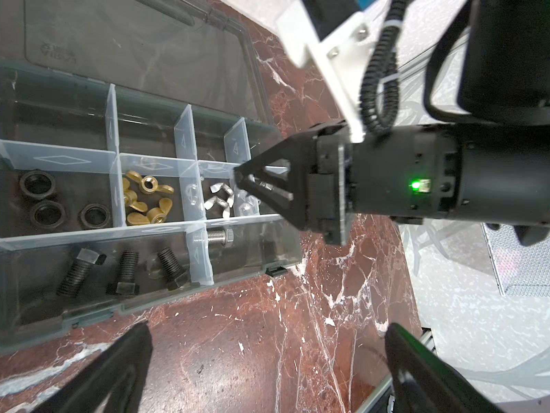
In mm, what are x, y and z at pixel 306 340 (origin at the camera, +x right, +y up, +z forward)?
(50, -201, 376)

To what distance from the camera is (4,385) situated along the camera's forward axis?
6.71 inches

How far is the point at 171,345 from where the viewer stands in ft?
0.82

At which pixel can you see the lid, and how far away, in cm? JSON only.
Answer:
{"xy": [138, 53], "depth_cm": 28.9}

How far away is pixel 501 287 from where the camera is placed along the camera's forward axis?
0.51 meters

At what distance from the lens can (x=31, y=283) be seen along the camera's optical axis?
18.7 centimetres

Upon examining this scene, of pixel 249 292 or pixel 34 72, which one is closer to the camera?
pixel 34 72

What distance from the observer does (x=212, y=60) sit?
0.37 metres

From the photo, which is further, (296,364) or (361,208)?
(296,364)

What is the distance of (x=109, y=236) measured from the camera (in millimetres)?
211

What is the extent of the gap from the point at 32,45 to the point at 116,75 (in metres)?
0.07

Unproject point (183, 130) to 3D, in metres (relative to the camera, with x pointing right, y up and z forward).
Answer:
(-0.109, 0.084, 0.273)

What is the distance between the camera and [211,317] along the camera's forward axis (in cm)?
28.4

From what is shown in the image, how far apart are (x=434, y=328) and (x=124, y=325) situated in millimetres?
811

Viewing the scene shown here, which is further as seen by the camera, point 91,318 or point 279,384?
point 279,384

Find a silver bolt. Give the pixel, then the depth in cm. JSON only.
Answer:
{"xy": [215, 237], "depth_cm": 28.9}

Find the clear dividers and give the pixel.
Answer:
(59,159)

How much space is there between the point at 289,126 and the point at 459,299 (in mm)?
649

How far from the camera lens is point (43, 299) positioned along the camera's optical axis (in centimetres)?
18.9

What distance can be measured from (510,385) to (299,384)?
24.11 inches
